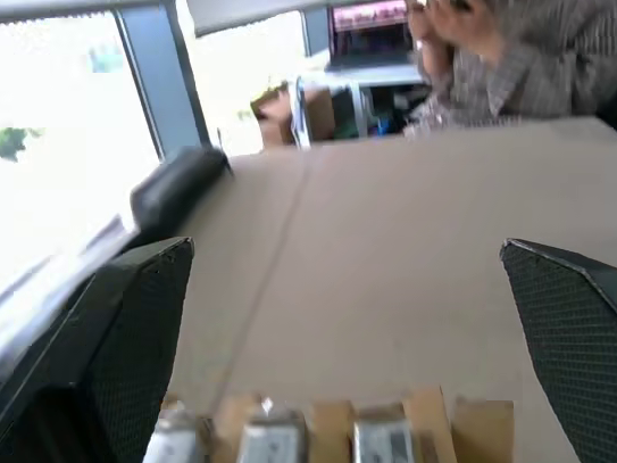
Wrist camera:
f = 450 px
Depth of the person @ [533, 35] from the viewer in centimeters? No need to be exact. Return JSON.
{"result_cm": 83}
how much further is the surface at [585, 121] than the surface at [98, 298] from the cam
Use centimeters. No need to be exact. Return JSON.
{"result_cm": 55}
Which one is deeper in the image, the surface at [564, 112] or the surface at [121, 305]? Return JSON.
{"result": "surface at [564, 112]"}
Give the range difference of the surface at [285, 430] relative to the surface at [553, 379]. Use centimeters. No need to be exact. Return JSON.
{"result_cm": 10}
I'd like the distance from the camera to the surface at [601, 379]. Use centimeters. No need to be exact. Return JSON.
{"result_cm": 7}
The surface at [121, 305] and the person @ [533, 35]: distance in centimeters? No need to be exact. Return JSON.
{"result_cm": 96}
